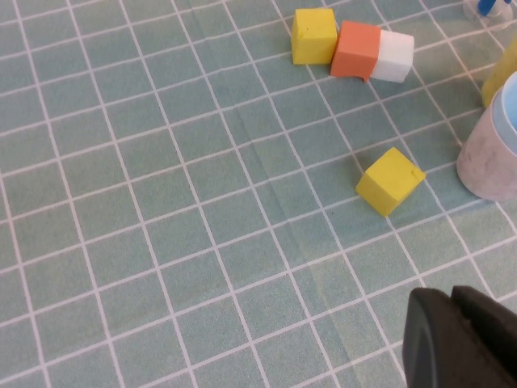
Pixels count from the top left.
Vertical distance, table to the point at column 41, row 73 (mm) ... 0
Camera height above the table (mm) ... 376
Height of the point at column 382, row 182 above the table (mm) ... 37
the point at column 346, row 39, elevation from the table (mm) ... 40
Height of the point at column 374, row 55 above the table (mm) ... 37
